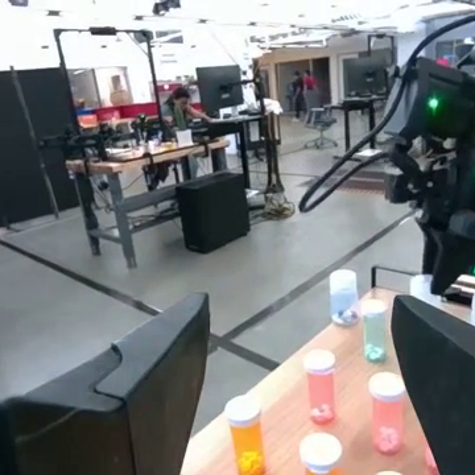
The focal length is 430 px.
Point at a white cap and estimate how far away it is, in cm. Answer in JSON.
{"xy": [318, 446], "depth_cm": 27.7}
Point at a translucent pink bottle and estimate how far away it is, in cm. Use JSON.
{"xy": [318, 360], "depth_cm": 36.4}
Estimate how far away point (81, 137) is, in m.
3.48
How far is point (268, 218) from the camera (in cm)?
437.7
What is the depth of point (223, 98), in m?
4.45
